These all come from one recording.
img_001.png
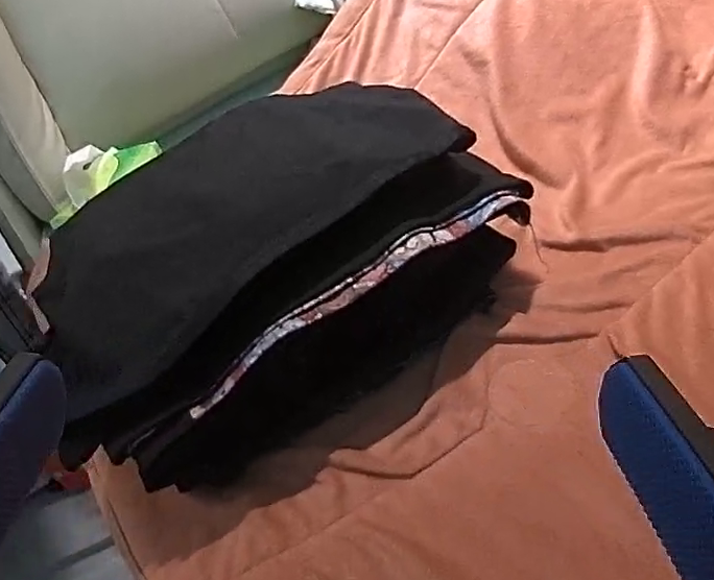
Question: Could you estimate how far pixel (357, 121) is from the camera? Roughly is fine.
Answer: 19 in

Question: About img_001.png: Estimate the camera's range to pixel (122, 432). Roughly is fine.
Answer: 15 in

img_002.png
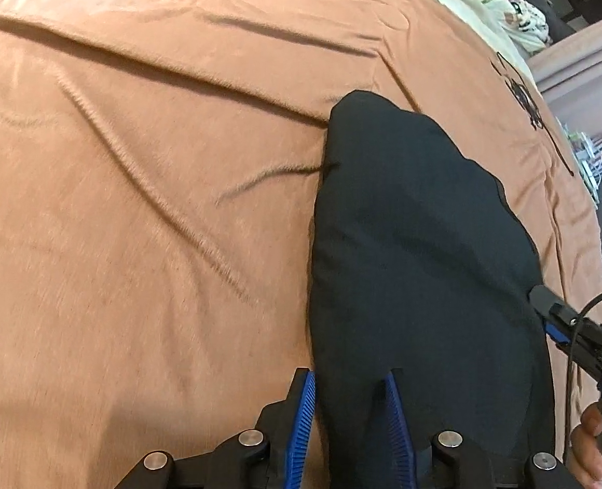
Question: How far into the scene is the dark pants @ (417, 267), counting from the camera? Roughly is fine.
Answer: 6 in

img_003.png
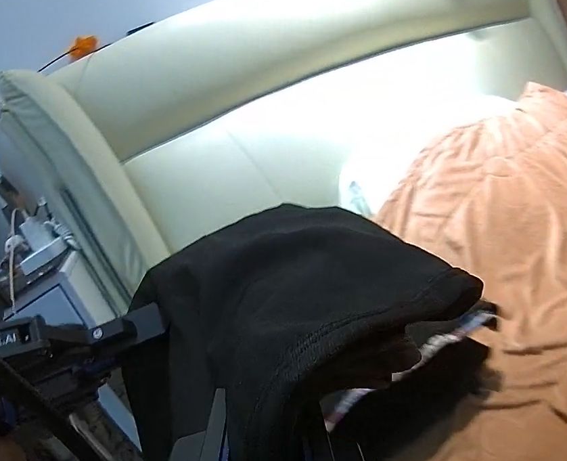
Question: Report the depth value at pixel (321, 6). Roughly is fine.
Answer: 36 in

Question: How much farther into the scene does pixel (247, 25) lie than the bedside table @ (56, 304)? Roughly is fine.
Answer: 9 in

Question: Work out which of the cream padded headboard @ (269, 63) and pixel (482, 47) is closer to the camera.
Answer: the cream padded headboard @ (269, 63)

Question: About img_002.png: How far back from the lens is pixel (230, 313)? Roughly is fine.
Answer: 5 in

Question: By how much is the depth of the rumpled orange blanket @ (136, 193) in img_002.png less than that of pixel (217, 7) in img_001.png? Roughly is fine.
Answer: 27 in

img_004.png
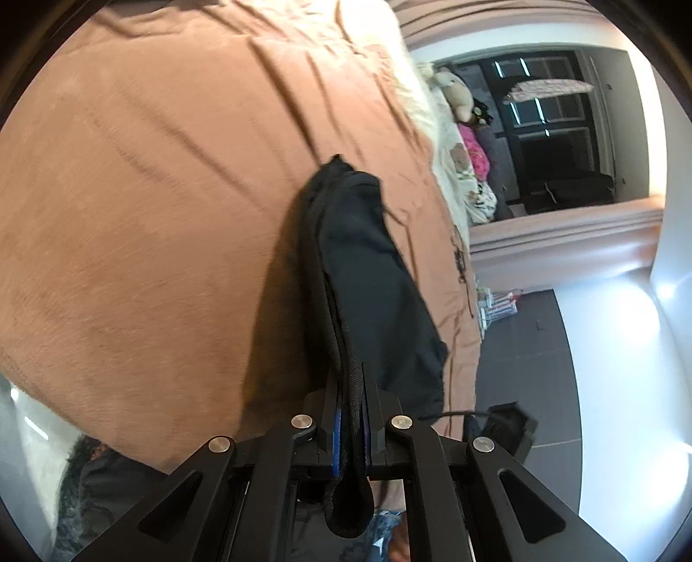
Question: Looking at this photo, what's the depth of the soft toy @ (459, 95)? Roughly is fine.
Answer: 44 in

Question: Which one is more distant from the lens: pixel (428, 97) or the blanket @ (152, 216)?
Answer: pixel (428, 97)

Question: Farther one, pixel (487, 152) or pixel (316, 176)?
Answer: pixel (487, 152)

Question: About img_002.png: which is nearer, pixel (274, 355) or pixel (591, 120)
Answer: pixel (274, 355)

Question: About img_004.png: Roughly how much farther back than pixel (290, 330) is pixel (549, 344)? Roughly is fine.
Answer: 53 in

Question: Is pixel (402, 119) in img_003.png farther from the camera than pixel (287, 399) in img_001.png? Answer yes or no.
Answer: yes

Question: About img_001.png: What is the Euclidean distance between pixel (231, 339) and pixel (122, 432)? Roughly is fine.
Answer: 4 in

